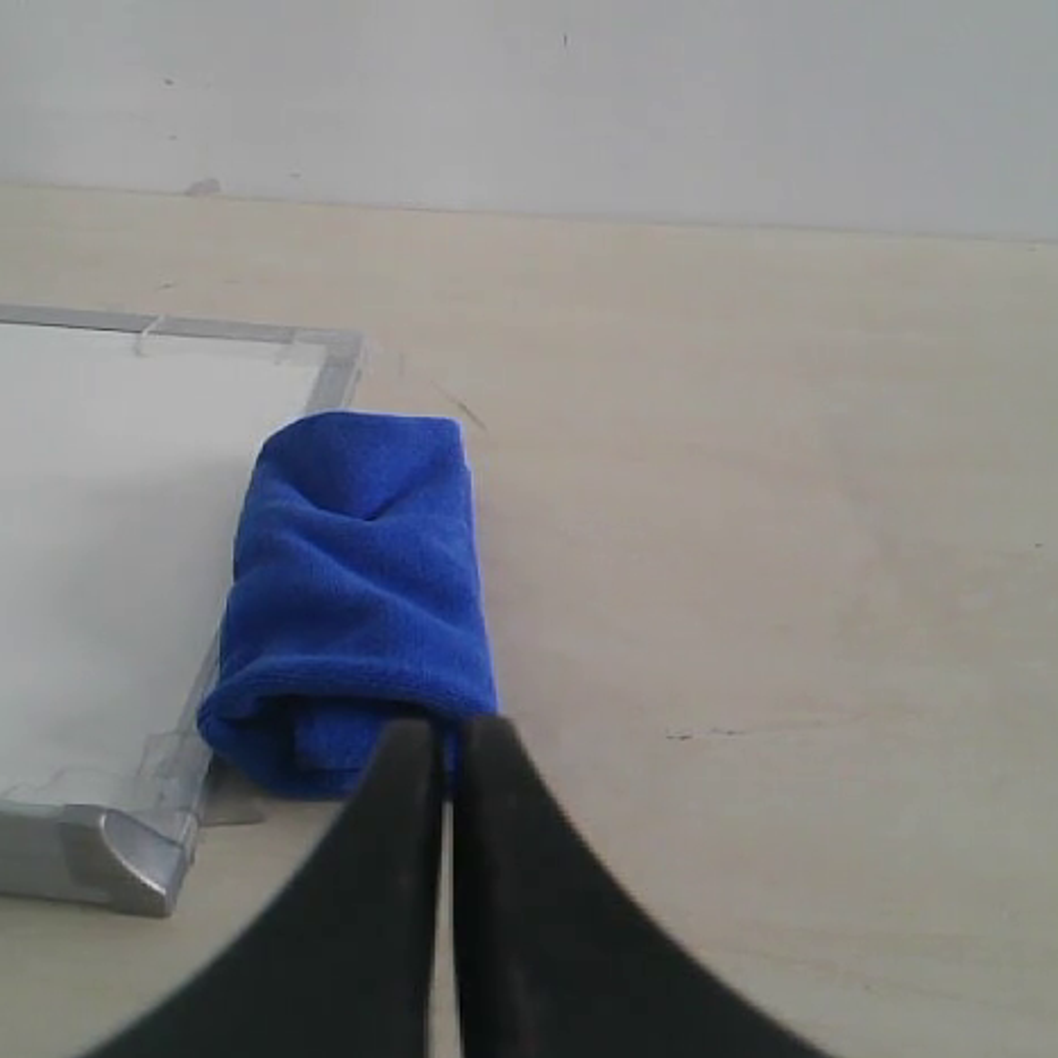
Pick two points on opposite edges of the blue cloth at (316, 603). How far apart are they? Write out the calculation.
Actual size ~ 7.3 cm
Endpoints: (227, 603), (481, 603)
Size in pixels = 481 - 227 = 254 px
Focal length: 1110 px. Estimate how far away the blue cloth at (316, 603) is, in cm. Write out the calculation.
Depth = focal length * actual size / size in pixels = 1110 * 7.3 / 254 = 31.9 cm
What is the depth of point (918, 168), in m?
0.617
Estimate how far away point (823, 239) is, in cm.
63.8
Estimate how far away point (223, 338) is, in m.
0.533
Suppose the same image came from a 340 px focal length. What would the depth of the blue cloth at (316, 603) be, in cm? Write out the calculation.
Depth = focal length * actual size / size in pixels = 340 * 7.3 / 254 = 9.8 cm
